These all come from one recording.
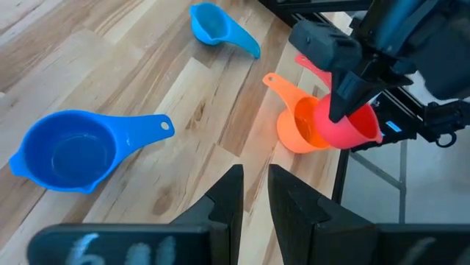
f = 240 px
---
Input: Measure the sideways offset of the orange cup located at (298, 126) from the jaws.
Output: right: 3.2 inches
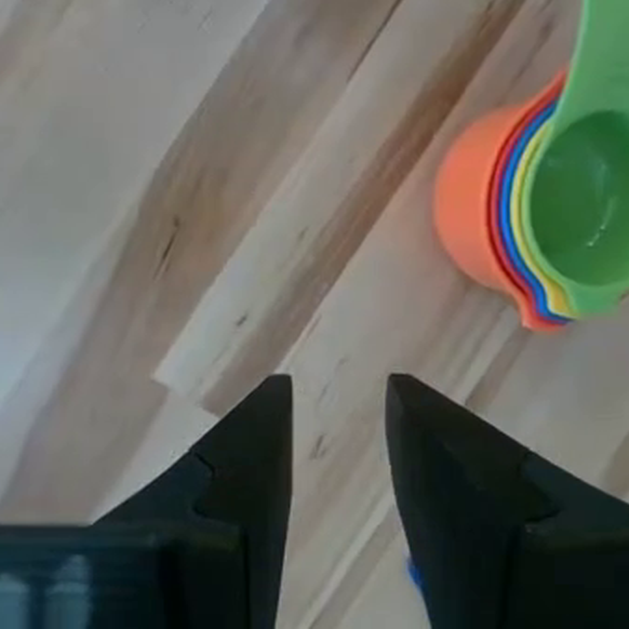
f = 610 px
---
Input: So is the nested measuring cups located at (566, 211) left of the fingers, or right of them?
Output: right
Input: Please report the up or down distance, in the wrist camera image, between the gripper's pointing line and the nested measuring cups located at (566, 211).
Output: up: 0.3 inches
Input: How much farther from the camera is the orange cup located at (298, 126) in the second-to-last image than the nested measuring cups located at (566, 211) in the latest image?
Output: 4.9 inches
